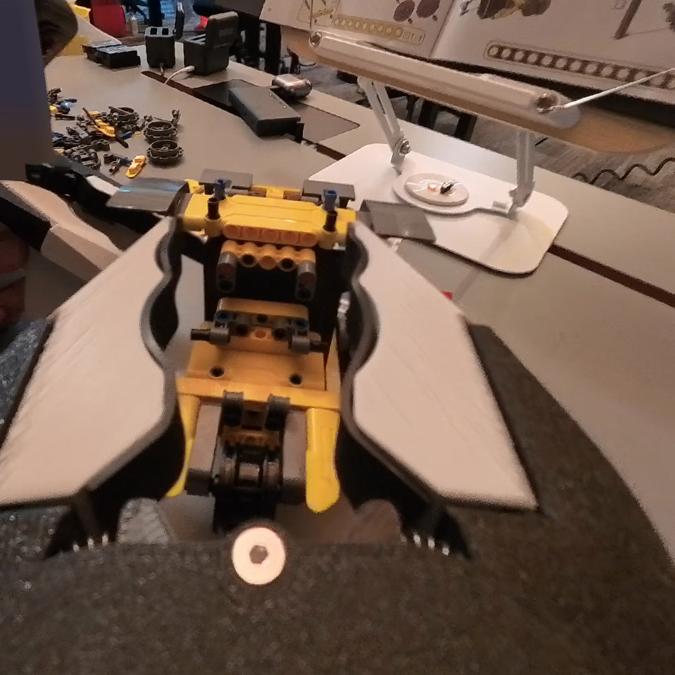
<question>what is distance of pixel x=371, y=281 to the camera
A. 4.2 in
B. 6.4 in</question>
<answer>A. 4.2 in</answer>
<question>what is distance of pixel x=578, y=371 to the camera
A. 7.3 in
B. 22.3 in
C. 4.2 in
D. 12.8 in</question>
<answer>D. 12.8 in</answer>
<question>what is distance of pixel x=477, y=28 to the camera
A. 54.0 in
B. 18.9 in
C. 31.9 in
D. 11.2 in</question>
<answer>D. 11.2 in</answer>
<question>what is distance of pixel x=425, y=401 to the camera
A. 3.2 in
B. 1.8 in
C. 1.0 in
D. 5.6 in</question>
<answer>A. 3.2 in</answer>
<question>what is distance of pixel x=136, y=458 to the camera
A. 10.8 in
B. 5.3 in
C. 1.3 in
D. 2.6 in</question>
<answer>D. 2.6 in</answer>
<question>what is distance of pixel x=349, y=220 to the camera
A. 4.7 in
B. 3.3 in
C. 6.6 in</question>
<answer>C. 6.6 in</answer>
